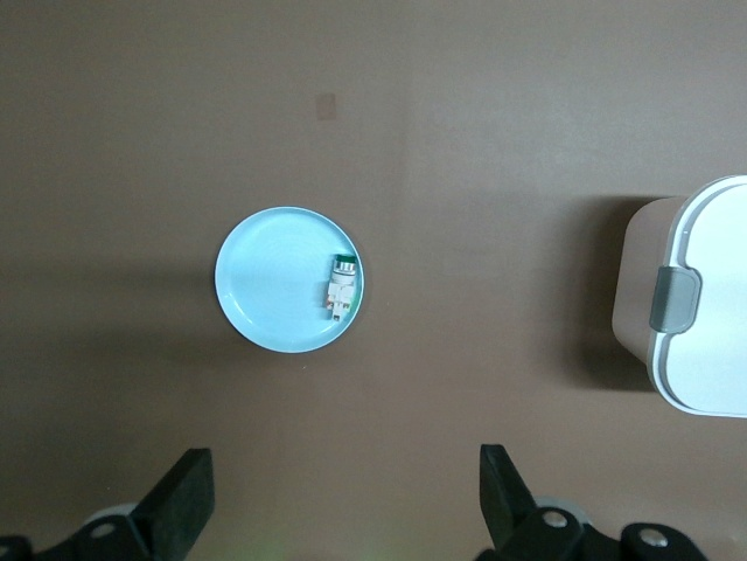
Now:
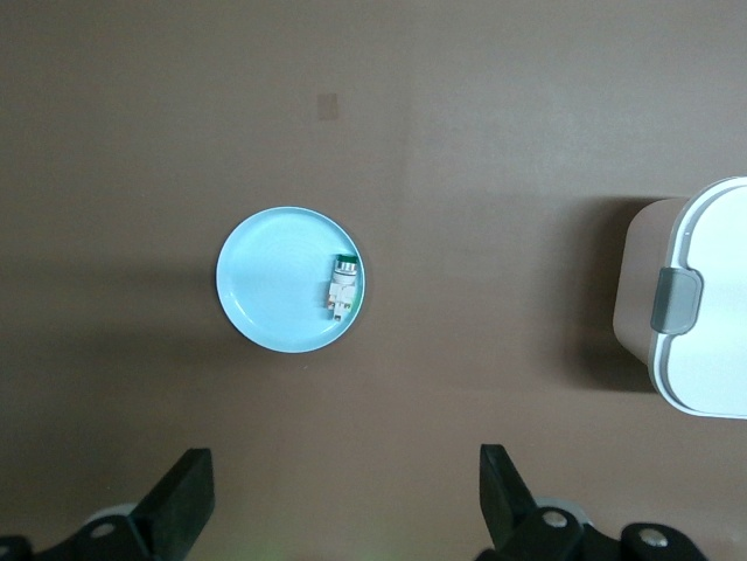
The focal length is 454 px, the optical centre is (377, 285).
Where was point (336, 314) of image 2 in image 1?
[335, 314]
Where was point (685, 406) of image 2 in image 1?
[684, 405]
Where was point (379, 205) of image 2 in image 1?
[378, 204]
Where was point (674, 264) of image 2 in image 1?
[672, 263]
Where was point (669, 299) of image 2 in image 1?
[667, 298]
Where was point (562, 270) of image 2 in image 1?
[560, 269]
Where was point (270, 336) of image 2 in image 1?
[269, 336]
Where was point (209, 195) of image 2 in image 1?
[208, 196]
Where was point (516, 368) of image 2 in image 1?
[515, 368]
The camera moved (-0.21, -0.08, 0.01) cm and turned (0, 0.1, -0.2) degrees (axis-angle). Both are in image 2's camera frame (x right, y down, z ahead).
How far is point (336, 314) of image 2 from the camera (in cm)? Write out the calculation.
Same point in image 1: (335, 314)
Lens distortion: small
Without the rotation = (335, 314) rotated by (0, -0.1, 0.2) degrees = (334, 314)
Parallax in x = 334 - 336 = -2 px, too small to triangulate
Estimated depth: about 55.0 cm
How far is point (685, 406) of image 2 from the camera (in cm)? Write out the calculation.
Same point in image 1: (684, 405)
Lens distortion: small
Without the rotation = (684, 405) rotated by (0, -0.1, 0.2) degrees = (682, 406)
Parallax in x = 682 - 685 = -3 px, too small to triangulate
Estimated depth: about 44.9 cm
